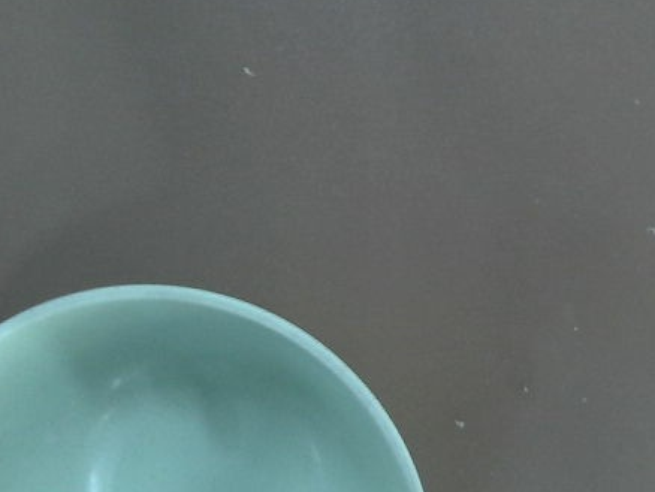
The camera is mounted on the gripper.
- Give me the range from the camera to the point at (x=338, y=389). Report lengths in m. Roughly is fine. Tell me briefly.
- About 0.18 meters from the camera.
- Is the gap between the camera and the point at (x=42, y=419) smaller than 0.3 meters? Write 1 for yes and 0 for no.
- 1
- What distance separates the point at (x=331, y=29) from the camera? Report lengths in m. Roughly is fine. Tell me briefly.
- Roughly 0.21 meters.
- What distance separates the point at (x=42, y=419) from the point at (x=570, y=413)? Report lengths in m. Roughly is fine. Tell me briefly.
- Around 0.15 meters, point to point.
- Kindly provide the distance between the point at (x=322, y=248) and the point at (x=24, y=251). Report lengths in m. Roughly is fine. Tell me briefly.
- Just about 0.09 meters.
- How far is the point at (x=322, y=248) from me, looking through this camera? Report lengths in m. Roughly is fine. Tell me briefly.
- It's roughly 0.21 meters from the lens.
